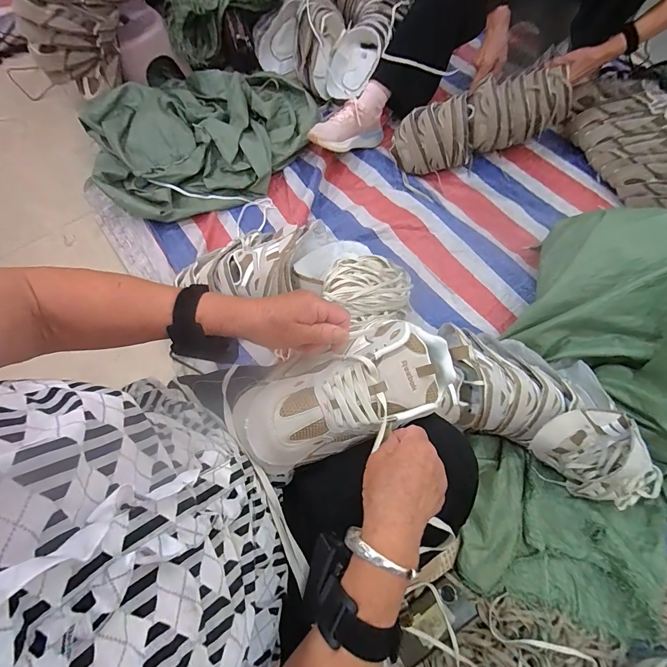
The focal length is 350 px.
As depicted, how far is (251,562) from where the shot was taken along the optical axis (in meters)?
0.279

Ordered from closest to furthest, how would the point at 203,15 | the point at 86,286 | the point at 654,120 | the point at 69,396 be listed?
the point at 69,396
the point at 86,286
the point at 654,120
the point at 203,15

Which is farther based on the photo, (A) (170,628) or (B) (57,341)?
(B) (57,341)

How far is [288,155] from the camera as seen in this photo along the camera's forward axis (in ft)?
3.451

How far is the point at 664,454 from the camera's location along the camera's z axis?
2.263 ft

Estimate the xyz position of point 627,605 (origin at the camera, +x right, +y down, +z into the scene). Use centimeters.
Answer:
(52.9, 49.1, 63.9)

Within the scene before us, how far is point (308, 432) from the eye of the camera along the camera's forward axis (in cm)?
38.6

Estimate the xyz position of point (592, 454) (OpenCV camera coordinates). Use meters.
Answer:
(0.462, 0.216, 0.633)

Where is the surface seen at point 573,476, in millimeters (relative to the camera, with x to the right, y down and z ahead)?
(453, 270, 671)

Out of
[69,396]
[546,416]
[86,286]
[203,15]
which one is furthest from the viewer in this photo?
[203,15]

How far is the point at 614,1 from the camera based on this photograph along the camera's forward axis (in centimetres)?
87.9

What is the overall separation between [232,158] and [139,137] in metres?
0.270

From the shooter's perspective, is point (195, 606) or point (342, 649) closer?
point (195, 606)

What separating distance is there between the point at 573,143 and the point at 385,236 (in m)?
0.659

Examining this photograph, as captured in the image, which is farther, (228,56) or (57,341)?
(228,56)

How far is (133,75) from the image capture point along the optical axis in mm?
1109

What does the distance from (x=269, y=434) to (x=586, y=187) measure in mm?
1172

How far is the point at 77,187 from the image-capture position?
3.624 ft

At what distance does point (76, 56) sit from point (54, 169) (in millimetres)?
351

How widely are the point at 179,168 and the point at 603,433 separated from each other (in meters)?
1.167

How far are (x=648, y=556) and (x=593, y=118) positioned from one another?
109.1cm

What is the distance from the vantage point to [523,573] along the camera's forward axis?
673 mm

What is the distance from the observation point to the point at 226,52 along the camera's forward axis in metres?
1.215
